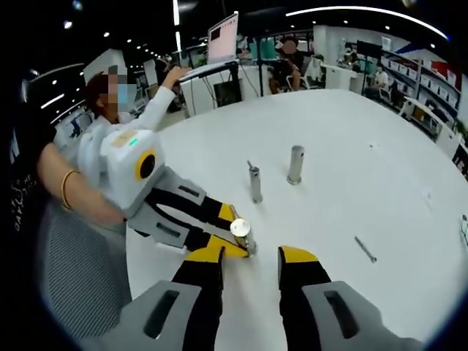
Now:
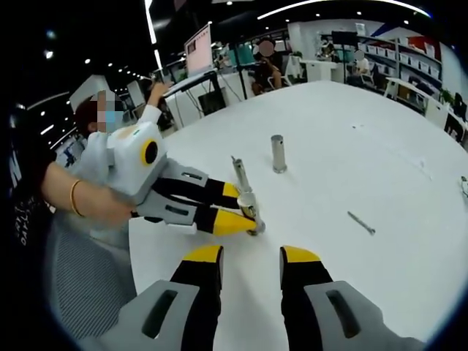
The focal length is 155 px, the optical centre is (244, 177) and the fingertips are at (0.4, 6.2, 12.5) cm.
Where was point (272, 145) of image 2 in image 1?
[292, 155]
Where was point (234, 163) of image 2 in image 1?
[250, 170]
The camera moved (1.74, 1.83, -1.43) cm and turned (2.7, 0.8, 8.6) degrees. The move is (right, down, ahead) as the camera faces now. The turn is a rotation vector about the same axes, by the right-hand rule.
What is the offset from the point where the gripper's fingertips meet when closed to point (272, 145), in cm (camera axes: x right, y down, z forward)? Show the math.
Match in image 1: (292, 155)
Lens distortion: small
Without the rotation = (292, 155) rotated by (-2.7, -0.8, -8.6) degrees = (286, 156)
Disparity in x = 286 - 272 = 14 px
Pixels from centre = 286 - 244 = 42 px
Depth = (focal length × move right - pixels from centre × move ahead) / disparity = (155 × 1.74 - 42 × (-1.43)) / 14 = (269.7 - (-60.06)) / 14 = 329.76 / 14 = 23.6 cm
Right of the camera ≈ 4.5 cm
Down from the camera ≈ -5.1 cm
From the fingertips = (right, down, depth) - fingertips = (4.5, -5.1, 23.6) - (0.4, 6.2, 12.5) = (4.1, -11.3, 11.1) cm
Would closing now pinch that exact spot? no
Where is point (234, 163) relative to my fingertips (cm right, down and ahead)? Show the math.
Match in image 1: (250, 170)
Lens distortion: small
Without the rotation = (250, 170) rotated by (-2.7, -0.8, -8.6) degrees = (247, 177)
Disparity in y = 177 - 163 = 14 px
Pixels from centre = 177 - 177 = 0 px
Depth = (focal length × move down - pixels from centre × move ahead) / disparity = (155 × 1.83 - 0 × (-1.43)) / 14 = (283.65 - 0) / 14 = 283.65 / 14 = 20.3 cm
Right of the camera = (x - centre x) × depth / focal length = (234 - 244) × 20.3 / 155 = -1.3 cm
Down from the camera = (y - centre y) × depth / focal length = (163 - 177) × 20.3 / 155 = -1.8 cm
From the fingertips = (right, down, depth) - fingertips = (-1.3, -1.8, 20.3) - (0.4, 6.2, 12.5) = (-1.7, -8.0, 7.8) cm
Would closing now pinch that exact spot? no
